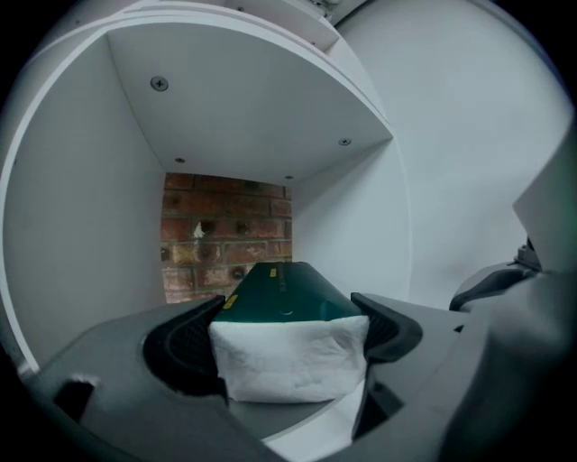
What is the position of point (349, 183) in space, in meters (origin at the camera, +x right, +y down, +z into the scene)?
(0.084, -0.065, 0.176)

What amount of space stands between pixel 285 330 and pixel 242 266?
0.955 ft

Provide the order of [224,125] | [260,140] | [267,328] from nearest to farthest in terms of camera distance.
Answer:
[267,328] < [224,125] < [260,140]

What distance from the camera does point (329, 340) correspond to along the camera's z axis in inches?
2.83

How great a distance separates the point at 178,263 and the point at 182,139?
25.9 cm

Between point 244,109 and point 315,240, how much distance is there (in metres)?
0.211

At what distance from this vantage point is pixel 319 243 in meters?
0.231

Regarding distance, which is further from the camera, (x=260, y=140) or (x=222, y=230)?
(x=222, y=230)

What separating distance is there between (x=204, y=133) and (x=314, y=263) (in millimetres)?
251

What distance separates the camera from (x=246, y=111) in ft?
0.314

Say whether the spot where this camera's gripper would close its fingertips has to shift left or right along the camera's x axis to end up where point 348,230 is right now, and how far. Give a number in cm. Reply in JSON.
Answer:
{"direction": "right", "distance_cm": 7.4}

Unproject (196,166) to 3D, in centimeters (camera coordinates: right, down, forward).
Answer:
(-14.8, -10.2, 18.0)

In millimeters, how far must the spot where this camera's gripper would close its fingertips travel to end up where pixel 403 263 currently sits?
116

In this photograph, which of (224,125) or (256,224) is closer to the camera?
(224,125)

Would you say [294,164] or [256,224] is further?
[256,224]

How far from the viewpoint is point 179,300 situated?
0.809 ft

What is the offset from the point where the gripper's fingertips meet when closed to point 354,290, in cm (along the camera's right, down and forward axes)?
(8.3, 3.0, 6.1)

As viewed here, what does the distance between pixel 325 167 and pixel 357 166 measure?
59 mm

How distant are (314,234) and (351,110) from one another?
7.46 inches

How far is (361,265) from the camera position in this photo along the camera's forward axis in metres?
0.164

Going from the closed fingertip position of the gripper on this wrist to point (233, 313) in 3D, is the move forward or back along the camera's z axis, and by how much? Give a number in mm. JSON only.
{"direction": "back", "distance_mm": 33}

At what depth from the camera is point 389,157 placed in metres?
0.124

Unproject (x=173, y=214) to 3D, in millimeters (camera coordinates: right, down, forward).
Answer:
(-257, -36, 249)

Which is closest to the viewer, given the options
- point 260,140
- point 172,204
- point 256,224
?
point 260,140

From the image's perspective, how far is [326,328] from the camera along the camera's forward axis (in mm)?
72

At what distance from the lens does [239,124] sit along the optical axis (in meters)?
0.110

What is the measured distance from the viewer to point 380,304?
8.0 cm
